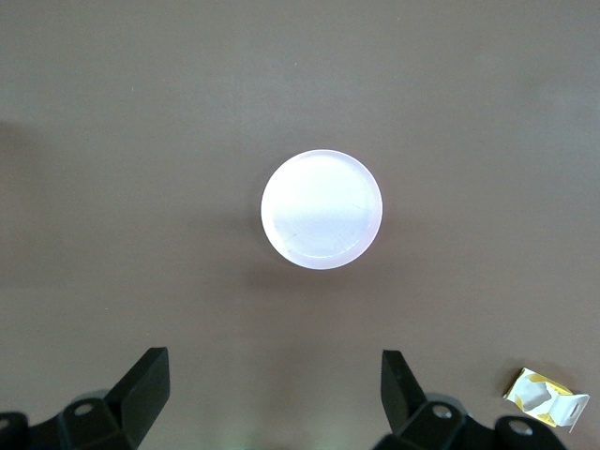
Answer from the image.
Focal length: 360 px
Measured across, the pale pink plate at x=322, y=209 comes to 7 in.
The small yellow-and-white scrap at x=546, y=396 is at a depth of 25 in.
